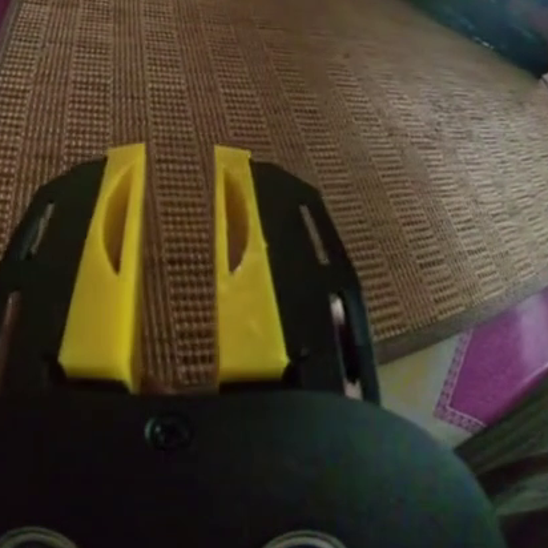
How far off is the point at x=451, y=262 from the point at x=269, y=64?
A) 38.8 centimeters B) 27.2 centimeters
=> B)
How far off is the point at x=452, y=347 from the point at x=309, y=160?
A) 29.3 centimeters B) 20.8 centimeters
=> B)
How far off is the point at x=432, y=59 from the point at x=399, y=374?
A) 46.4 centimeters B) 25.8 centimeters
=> A)
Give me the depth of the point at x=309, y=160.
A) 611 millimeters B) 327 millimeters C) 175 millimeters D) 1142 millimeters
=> B)
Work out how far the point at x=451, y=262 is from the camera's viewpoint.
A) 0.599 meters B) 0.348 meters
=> B)
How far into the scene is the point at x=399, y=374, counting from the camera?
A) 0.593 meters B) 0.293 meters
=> B)
